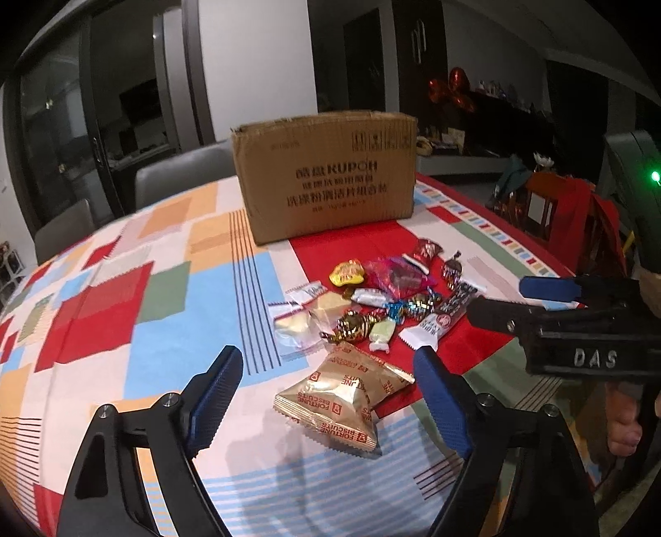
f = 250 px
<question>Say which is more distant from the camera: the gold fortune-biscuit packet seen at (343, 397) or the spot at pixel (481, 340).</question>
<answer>In this photo, of the gold fortune-biscuit packet seen at (343, 397) and the spot at pixel (481, 340), the more distant one is the spot at pixel (481, 340).</answer>
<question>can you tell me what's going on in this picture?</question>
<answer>a gripper is reaching toward a gold packet on a colorful patchwork tablecloth, with a pile of wrapped sweets and a cardboard box behind it.</answer>
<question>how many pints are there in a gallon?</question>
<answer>there are 8 pints in a gallon.</answer>
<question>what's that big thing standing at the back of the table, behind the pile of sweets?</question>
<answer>it's a brown cardboard box with dark printed writing on it.</answer>
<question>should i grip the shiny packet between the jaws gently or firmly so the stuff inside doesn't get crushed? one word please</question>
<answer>gently</answer>
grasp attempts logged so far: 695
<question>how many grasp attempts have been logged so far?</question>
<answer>695 grasp attempts have been logged so far.</answer>
